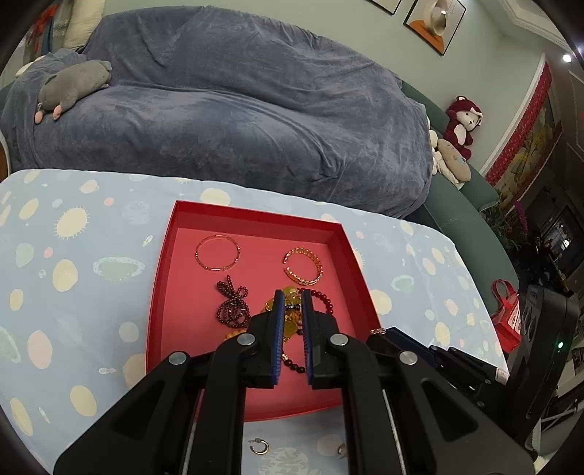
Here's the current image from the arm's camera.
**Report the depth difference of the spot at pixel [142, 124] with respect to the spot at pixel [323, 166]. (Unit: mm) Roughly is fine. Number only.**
-280

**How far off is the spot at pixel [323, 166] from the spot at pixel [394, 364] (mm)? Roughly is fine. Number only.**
854

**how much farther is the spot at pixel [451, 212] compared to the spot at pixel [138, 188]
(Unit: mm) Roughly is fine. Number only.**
684

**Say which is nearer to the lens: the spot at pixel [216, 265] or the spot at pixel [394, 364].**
spot at pixel [394, 364]

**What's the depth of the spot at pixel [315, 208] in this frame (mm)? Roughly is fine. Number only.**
431

